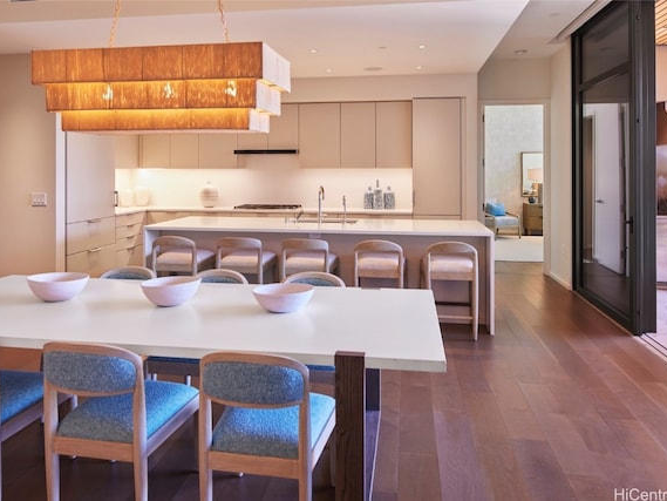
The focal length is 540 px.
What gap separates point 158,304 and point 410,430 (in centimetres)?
129

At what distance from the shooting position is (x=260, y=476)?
7.01 feet

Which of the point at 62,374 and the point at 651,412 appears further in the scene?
the point at 651,412

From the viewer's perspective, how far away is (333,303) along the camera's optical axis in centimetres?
220

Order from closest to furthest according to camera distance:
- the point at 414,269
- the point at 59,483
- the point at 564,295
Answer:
1. the point at 59,483
2. the point at 414,269
3. the point at 564,295

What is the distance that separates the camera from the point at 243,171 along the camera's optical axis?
7.12m

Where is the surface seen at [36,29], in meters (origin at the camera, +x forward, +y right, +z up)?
(4.22, -2.31, 1.72)

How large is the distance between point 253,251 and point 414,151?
2854 millimetres

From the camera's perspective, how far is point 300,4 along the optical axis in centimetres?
375

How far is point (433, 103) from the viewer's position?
6281 mm

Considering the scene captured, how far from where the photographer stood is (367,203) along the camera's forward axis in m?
6.83

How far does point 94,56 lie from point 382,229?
89.5 inches

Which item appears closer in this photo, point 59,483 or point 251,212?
point 59,483

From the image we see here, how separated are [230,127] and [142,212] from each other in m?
4.29

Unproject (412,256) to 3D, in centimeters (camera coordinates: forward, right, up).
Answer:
(433, 63, -5)

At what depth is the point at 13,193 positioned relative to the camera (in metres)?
5.01

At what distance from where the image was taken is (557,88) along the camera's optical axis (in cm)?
616

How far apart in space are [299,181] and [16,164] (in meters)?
3.21

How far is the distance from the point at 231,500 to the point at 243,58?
1.87 meters

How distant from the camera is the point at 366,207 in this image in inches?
269

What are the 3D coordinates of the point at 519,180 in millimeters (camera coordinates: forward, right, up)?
(11144, 3845, 1451)

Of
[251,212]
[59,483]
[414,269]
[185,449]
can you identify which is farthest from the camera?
[251,212]

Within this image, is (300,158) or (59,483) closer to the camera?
(59,483)
